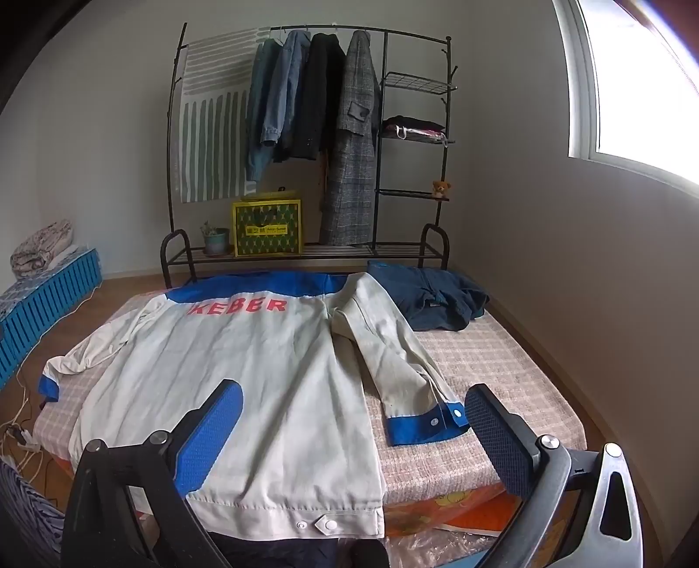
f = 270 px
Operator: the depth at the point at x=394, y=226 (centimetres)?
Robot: Approximately 168.6 centimetres
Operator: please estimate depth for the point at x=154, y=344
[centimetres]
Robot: Approximately 48.6 centimetres
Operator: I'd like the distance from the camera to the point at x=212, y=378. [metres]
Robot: Approximately 0.431 metres
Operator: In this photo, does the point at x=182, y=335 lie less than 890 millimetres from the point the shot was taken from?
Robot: Yes
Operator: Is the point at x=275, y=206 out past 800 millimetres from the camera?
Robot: Yes
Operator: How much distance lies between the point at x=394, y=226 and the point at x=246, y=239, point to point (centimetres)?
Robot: Approximately 93.5 centimetres
